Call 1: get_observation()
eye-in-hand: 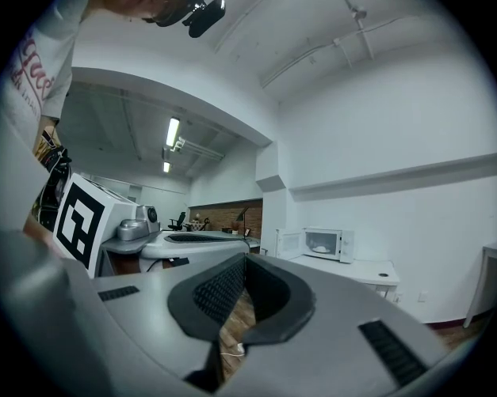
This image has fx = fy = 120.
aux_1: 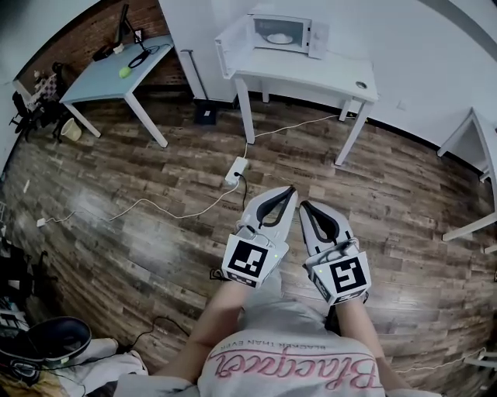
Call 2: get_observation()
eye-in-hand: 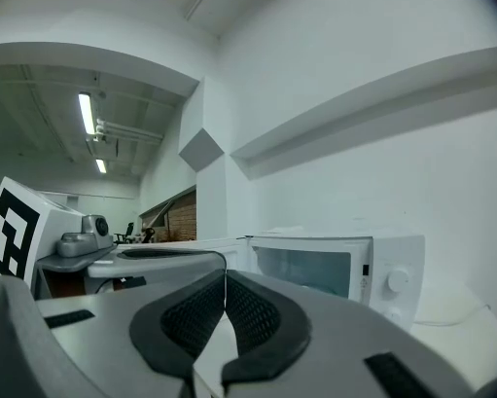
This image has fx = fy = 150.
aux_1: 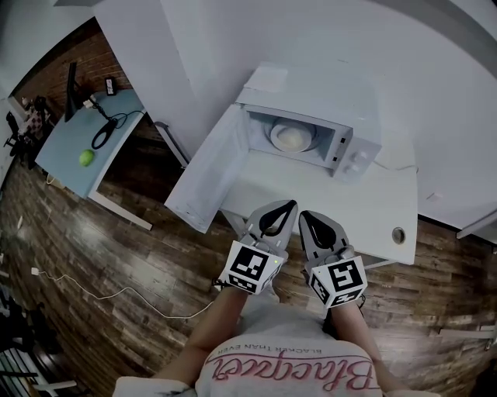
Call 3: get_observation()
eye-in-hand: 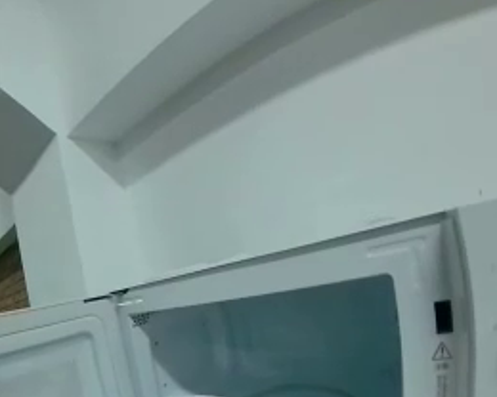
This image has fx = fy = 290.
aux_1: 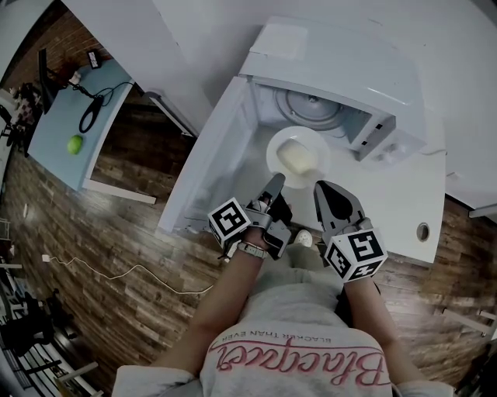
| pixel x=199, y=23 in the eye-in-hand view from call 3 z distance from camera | 0.57 metres |
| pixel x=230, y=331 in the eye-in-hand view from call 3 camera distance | 0.52 metres |
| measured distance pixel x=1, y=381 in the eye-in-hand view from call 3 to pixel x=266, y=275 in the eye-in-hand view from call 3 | 0.28 metres |
